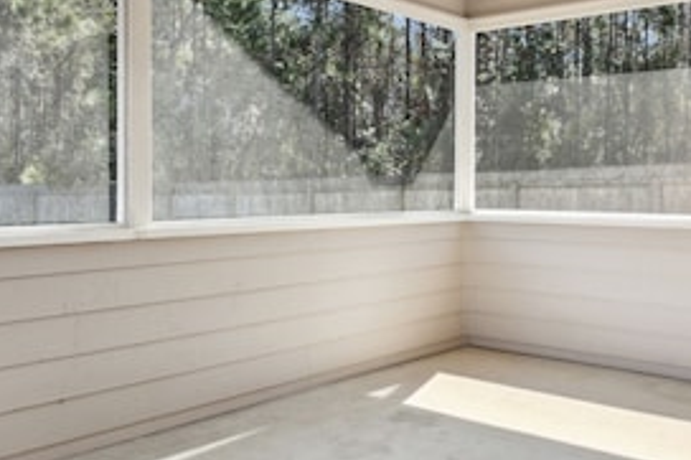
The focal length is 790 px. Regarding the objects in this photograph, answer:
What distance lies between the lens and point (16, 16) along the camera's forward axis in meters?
3.26

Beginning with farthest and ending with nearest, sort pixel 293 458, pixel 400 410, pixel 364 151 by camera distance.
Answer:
pixel 364 151 > pixel 400 410 > pixel 293 458

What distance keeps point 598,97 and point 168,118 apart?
279 cm

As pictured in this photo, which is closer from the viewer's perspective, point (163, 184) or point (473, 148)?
point (163, 184)

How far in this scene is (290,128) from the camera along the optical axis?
14.5 ft

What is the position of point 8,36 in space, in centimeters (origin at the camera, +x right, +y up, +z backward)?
(-136, 79, -324)

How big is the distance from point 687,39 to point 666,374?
2007 mm

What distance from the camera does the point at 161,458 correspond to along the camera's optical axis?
11.1 ft

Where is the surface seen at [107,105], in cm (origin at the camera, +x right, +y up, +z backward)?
(-106, 56, -355)

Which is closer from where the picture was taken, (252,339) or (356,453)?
(356,453)

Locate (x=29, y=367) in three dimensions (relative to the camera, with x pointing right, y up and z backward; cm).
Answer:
(-127, -55, -327)

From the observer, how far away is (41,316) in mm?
3296

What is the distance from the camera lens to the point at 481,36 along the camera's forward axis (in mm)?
5584

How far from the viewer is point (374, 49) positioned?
16.3ft

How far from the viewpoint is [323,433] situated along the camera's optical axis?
3699 millimetres

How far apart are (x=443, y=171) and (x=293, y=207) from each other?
1504mm

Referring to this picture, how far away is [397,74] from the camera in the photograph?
513cm

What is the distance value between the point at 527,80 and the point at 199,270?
2.75 m

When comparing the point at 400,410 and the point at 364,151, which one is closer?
the point at 400,410

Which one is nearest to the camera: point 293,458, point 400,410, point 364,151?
point 293,458

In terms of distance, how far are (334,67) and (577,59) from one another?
1.66 metres

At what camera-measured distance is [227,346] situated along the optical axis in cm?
401

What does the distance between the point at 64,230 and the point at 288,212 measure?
1.34m
